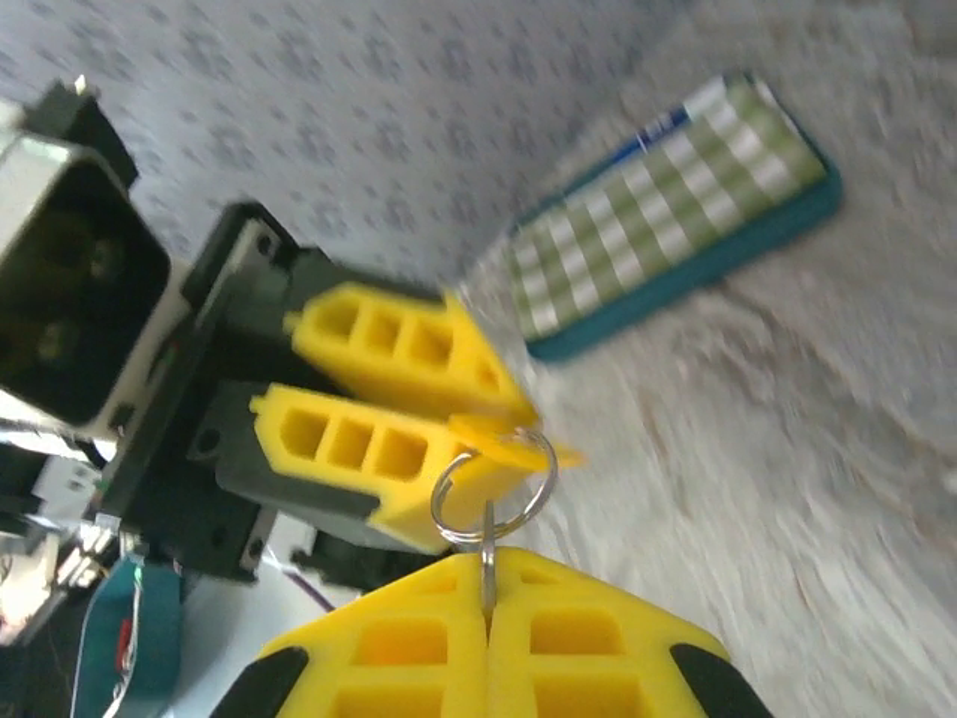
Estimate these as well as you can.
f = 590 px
What's the z-distance of the green checked cloth located at (739, 160) from the camera?
[A] 10.2 inches
[B] 2.4 inches
[C] 5.0 inches
[D] 20.8 inches
-> D
Determine the length of the green checked cloth located at (739, 160).
[A] 7.2 inches
[B] 2.7 inches
[C] 4.4 inches
[D] 11.8 inches
-> D
